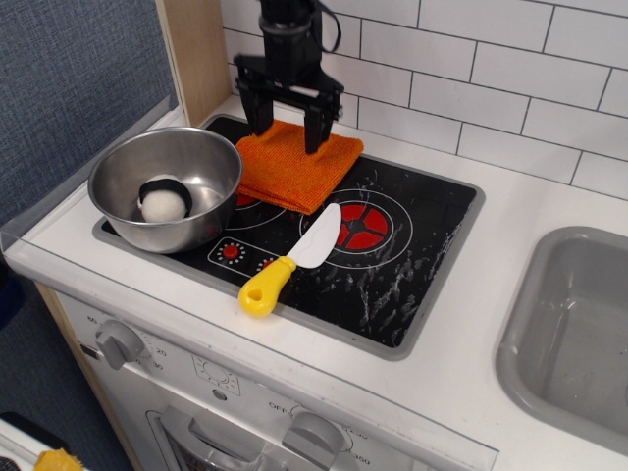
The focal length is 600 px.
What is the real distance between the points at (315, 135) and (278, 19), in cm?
10.0
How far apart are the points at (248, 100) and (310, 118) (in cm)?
6.1
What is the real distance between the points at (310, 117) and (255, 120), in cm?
6.1
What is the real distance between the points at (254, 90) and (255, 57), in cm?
2.9
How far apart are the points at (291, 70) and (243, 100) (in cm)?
6.3
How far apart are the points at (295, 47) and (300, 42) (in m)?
0.008
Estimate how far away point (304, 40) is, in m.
0.47
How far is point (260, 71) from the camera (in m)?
0.49
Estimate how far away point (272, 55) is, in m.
0.47
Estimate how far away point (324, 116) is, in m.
0.49
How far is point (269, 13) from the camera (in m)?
0.45
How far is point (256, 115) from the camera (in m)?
0.53
